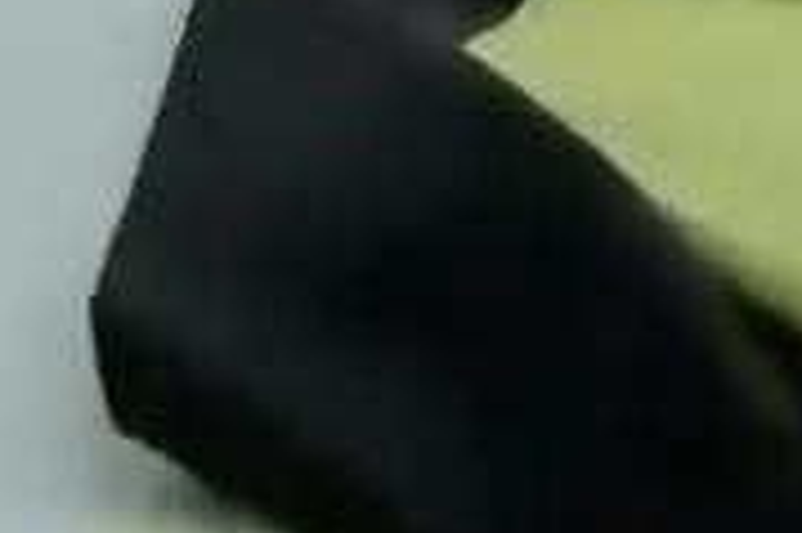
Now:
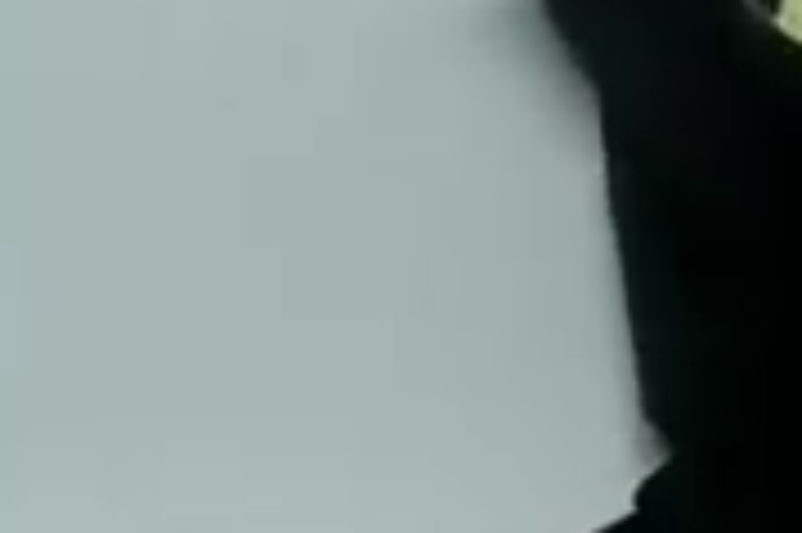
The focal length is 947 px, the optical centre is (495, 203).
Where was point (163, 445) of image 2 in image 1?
out of view
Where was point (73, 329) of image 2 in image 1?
out of view
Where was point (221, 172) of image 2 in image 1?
out of view
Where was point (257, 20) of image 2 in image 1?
out of view
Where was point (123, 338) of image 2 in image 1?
out of view
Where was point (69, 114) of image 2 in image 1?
out of view
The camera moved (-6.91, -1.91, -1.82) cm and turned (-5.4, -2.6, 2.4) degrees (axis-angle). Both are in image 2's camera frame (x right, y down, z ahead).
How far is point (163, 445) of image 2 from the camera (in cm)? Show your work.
Same point in image 1: out of view, so can't triangulate
Estimated depth ≈ 16.5 cm
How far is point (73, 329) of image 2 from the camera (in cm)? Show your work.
Same point in image 1: out of view, so can't triangulate
Estimated depth ≈ 18.2 cm
